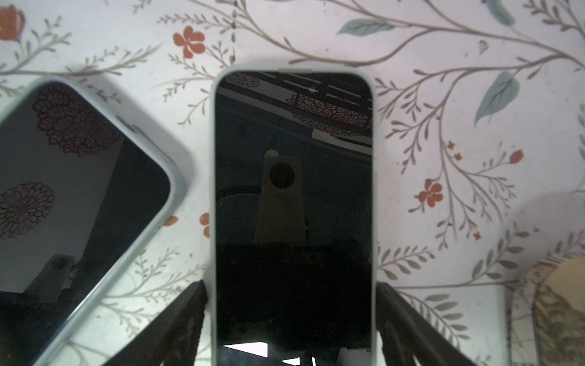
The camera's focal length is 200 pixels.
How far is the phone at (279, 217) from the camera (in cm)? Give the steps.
Physical size ~ 7.7 cm
Edges: (211, 217), (372, 217)
Size in the image = 372 - 211 = 161 px
Depth = focal length * physical size / size in the image = 200 * 7.7 / 161 = 9.6 cm
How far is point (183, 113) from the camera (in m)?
0.099
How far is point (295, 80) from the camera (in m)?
0.098
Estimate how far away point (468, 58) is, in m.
0.110
